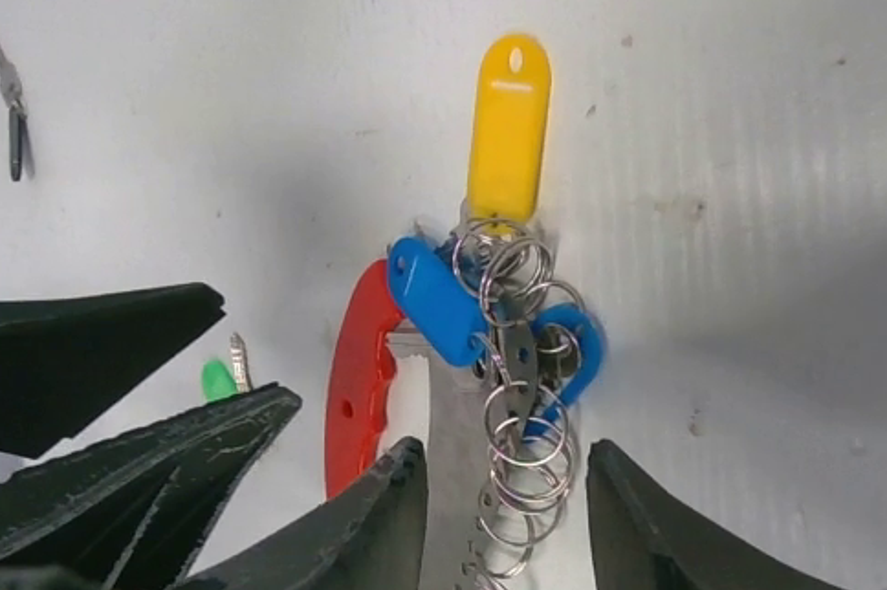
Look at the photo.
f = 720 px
Along the tool's pointing axis, how far past the tip is the yellow-capped key at pixel (514, 94) in cm? Return JSON.
Answer:
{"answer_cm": 8.3}
does the gripper's pointing line pass within 2.4 cm of the yellow-capped key at pixel (514, 94)
Return JSON.
Answer:
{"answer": false}
